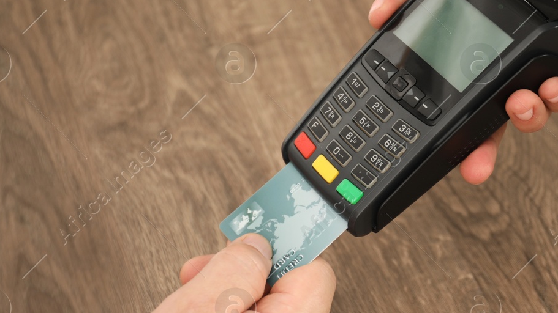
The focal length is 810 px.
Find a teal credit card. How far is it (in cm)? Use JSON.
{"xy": [287, 221], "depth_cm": 46.6}
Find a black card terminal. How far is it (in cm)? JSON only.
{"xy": [441, 81], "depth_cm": 46.2}
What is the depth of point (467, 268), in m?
0.483
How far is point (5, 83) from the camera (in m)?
0.544
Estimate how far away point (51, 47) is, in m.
0.555
